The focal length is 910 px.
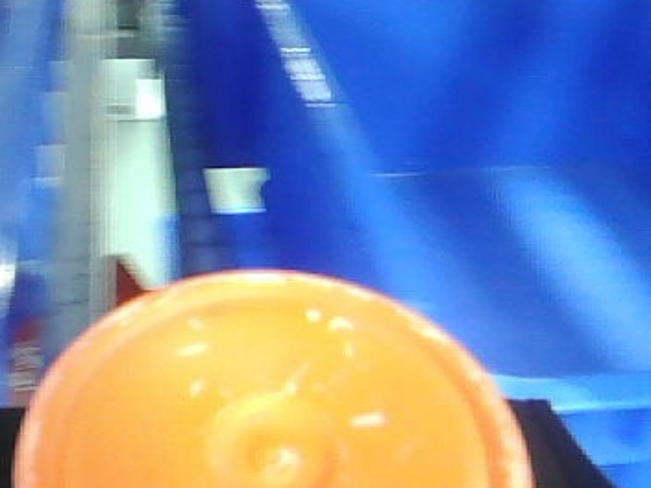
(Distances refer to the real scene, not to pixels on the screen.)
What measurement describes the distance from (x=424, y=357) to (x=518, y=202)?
602 millimetres

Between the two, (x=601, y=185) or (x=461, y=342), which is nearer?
(x=461, y=342)

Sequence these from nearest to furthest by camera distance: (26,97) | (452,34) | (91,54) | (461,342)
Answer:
1. (26,97)
2. (461,342)
3. (452,34)
4. (91,54)

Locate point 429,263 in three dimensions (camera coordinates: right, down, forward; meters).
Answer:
(0.069, 0.013, 0.618)

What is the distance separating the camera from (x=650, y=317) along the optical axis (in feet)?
1.932

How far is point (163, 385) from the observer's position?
0.091m

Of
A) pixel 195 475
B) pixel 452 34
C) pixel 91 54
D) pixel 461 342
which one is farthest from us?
pixel 91 54

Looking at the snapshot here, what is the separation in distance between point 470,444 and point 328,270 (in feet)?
1.162

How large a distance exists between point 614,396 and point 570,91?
18.12 inches

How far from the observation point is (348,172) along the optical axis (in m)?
0.384

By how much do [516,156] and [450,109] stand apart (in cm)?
7.4

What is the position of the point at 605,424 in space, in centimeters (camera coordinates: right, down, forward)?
(8.5, 5.5, 29.0)

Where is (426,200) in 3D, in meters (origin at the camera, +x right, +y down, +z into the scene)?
(0.074, -0.032, 0.678)

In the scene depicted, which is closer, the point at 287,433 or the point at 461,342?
the point at 287,433

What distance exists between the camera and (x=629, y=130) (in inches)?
28.44

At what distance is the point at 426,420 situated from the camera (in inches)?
3.59

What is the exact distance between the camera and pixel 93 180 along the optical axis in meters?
0.627

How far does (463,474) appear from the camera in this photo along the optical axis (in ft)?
0.285

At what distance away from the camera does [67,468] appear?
0.276ft

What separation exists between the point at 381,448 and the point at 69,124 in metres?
0.644

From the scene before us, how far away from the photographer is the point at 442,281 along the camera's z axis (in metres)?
0.603

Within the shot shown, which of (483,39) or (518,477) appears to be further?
(483,39)
